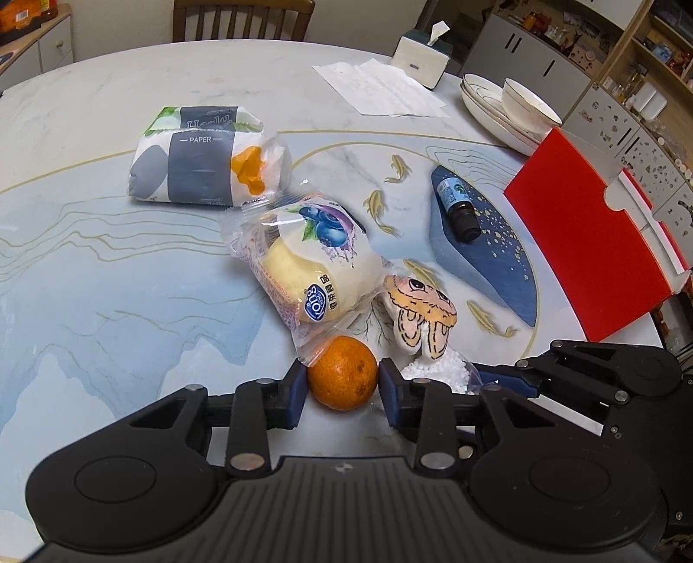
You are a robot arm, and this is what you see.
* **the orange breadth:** 0.030 m
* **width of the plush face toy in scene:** 0.042 m
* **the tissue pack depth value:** 0.184 m
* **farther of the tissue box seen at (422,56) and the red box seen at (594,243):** the tissue box
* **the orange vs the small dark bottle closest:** the orange
